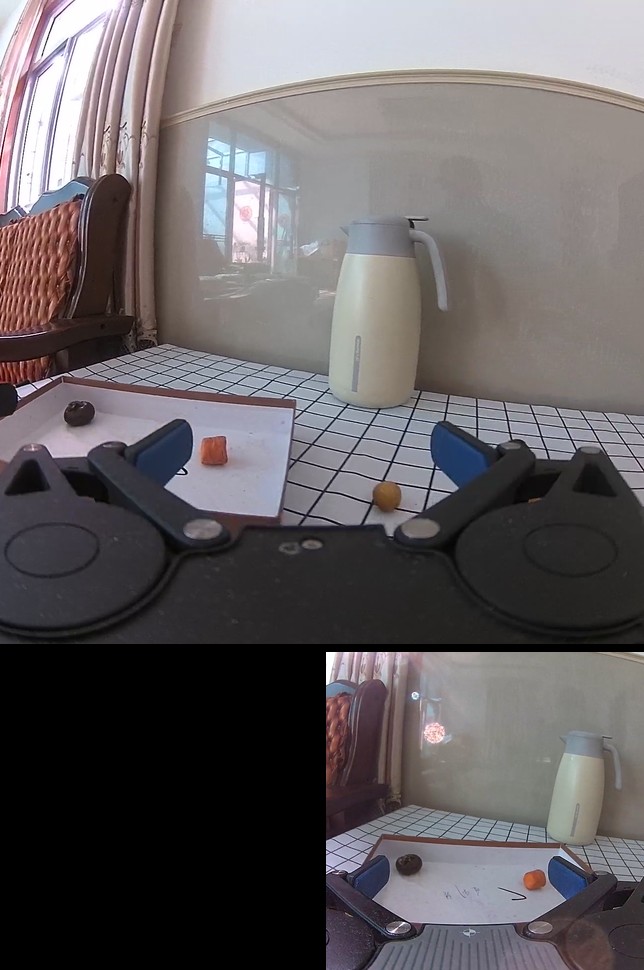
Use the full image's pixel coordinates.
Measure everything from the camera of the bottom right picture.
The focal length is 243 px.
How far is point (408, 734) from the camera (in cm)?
77.5
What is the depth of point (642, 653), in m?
0.512
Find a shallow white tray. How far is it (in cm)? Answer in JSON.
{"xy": [470, 846], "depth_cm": 41.1}
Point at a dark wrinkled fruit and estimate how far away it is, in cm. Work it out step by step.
Position in the image: (409, 863)
Edges: (395, 864), (422, 864)
Apparent size = 422 − 395 = 27 px
Actual size ≈ 4.2 cm
Distance from the camera = focal length × actual size ÷ apparent size = 243 × 4.2 ÷ 27 = 37.8 cm
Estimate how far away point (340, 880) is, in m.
0.085
